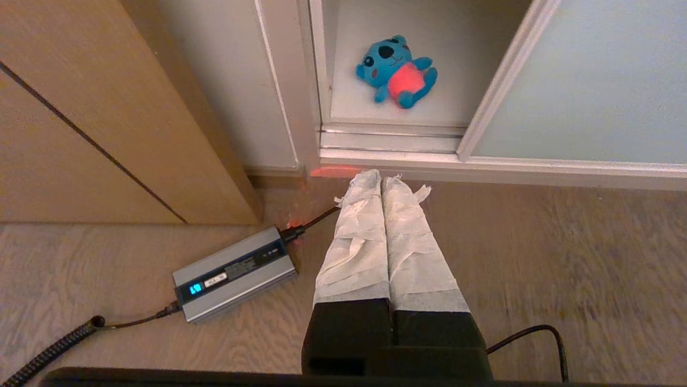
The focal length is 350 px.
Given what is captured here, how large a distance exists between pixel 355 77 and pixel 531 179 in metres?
0.48

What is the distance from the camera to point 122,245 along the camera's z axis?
0.76 meters

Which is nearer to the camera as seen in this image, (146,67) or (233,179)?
(146,67)

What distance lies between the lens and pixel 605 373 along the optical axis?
2.132 ft

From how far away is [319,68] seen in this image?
0.66 meters

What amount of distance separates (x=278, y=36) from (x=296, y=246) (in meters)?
0.43

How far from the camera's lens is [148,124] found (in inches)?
17.27

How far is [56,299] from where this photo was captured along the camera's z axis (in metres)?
0.72

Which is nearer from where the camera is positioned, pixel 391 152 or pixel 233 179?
pixel 233 179

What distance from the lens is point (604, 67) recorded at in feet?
1.72

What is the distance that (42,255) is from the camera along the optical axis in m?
0.75

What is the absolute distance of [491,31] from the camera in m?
0.91

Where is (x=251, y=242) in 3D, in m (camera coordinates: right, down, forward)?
(-0.181, 0.093, 0.705)

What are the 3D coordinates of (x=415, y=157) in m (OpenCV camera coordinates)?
(0.162, -0.087, 0.767)

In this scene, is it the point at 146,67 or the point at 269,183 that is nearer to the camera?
the point at 146,67

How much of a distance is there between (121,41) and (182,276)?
472 millimetres

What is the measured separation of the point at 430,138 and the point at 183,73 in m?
0.54

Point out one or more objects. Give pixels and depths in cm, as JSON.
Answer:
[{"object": "toy", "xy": [397, 73], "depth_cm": 76.0}, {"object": "grey box", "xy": [234, 273], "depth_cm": 67.9}]
